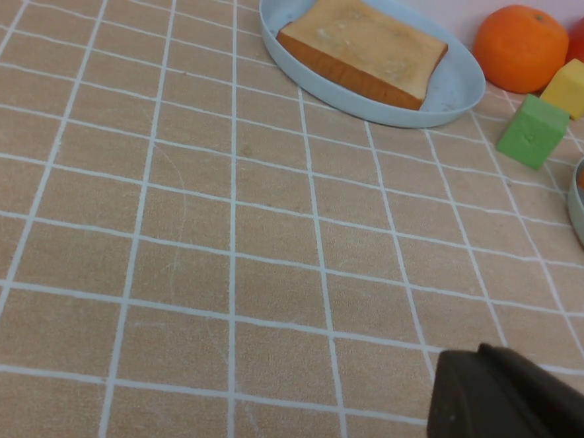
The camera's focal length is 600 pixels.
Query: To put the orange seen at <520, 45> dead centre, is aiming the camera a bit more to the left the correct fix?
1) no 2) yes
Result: 1) no
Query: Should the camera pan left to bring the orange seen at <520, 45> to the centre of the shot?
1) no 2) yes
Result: 1) no
